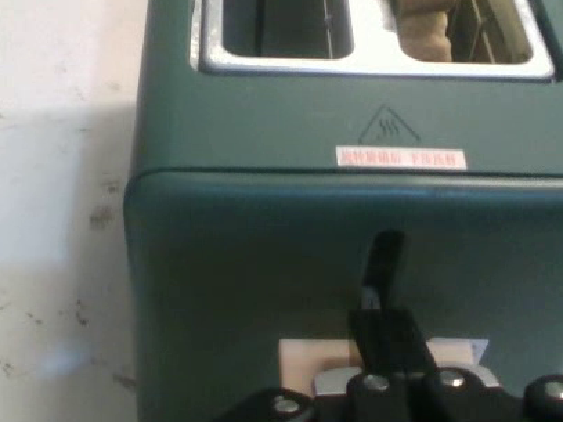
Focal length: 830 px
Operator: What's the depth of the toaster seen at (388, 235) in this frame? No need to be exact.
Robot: The depth is 198 mm.
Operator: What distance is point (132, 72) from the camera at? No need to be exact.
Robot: 452 mm from the camera.
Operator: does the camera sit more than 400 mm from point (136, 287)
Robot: no
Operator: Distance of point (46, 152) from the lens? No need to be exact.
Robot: Depth: 404 mm.
